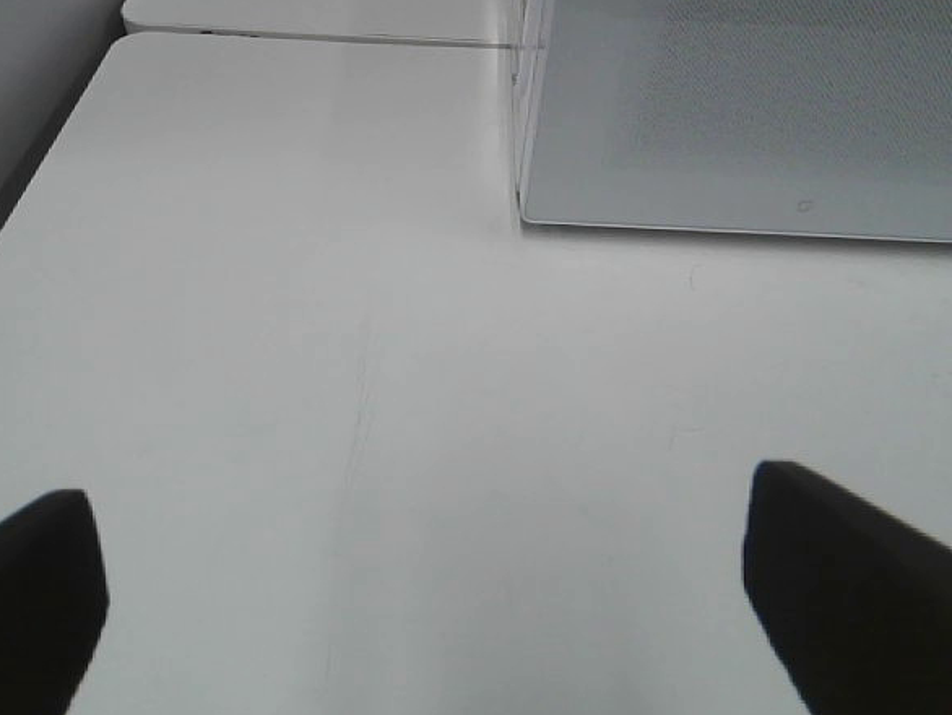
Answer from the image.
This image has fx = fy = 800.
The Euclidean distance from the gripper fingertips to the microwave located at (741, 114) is 41.2 cm.
